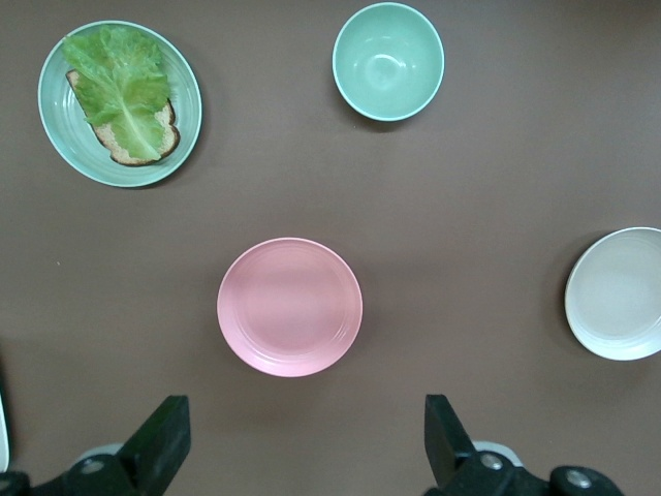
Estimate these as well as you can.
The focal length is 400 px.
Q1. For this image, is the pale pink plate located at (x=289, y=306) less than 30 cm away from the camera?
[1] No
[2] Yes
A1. 1

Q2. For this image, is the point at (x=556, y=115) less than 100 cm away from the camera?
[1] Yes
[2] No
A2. 1

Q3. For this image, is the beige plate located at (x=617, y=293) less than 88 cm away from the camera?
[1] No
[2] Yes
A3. 2

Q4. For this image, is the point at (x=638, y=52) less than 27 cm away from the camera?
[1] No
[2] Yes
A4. 1

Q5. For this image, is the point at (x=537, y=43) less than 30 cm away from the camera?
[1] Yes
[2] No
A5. 2

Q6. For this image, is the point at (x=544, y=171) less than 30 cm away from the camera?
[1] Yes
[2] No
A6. 2

